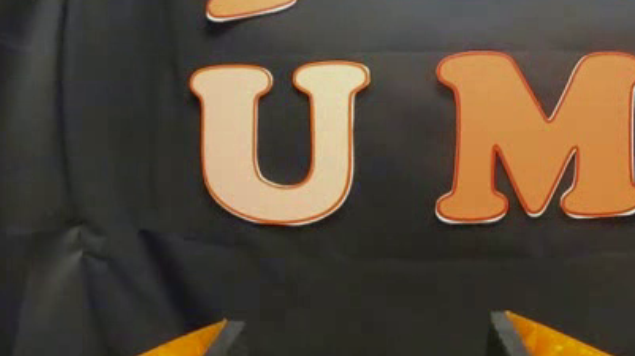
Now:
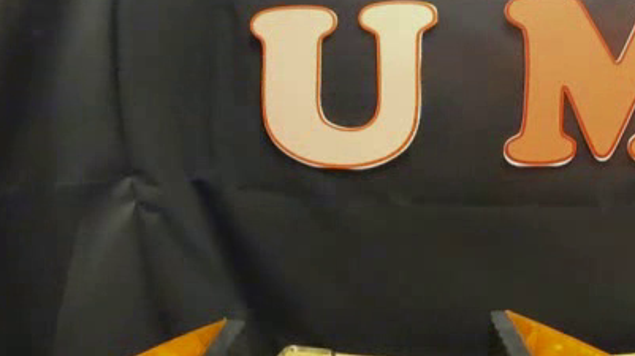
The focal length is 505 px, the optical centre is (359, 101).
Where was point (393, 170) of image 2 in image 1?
[328, 226]
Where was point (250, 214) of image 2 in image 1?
[192, 264]
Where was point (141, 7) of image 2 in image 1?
[87, 59]
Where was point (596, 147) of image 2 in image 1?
[528, 204]
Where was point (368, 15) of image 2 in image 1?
[302, 75]
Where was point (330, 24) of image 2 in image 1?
[265, 84]
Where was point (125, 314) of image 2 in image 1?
[76, 354]
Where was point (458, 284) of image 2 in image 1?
[393, 333]
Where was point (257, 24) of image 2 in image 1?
[195, 82]
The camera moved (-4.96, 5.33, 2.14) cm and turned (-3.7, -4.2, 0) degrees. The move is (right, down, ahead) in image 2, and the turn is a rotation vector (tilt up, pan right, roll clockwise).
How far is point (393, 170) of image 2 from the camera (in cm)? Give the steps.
In image 1: (328, 226)
Lens distortion: too large to triangulate
Estimated depth: about 82.7 cm
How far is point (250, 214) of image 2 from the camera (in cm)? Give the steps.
In image 1: (192, 264)
Lens distortion: too large to triangulate
Estimated depth: about 87.9 cm
